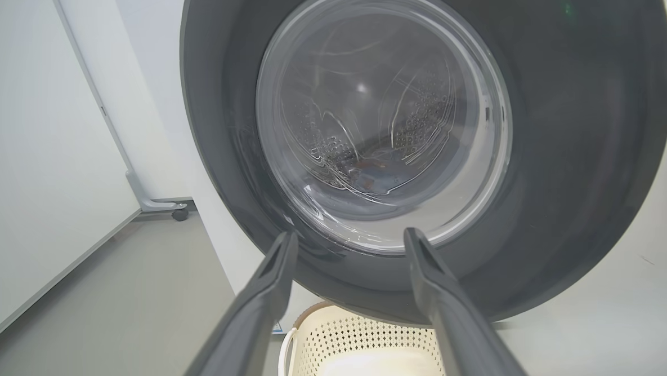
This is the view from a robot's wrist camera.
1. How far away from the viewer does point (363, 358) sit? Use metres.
Around 0.54 metres
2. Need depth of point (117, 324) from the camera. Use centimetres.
Around 68 centimetres
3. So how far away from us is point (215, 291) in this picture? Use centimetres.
Around 77 centimetres
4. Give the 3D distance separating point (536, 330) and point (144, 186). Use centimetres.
Around 133 centimetres
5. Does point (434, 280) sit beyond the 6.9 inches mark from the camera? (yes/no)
No
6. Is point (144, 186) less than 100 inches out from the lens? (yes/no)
Yes
